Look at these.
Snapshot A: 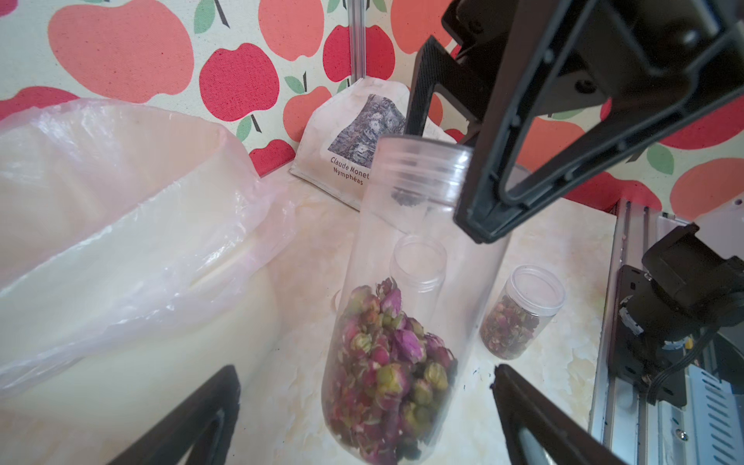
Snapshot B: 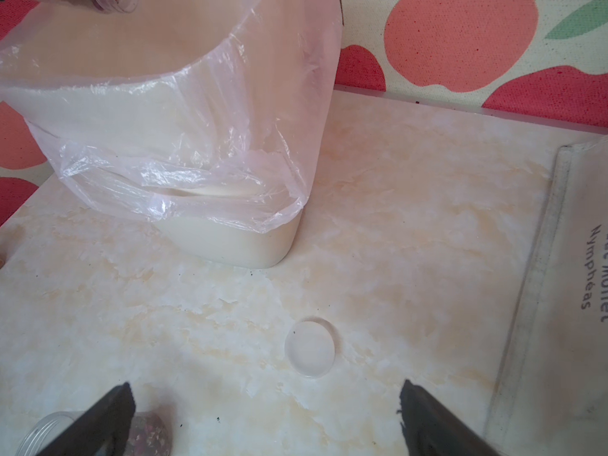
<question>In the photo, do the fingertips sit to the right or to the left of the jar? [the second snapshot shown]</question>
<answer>Right.</answer>
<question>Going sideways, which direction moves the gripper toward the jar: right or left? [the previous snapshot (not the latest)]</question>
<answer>Right.</answer>
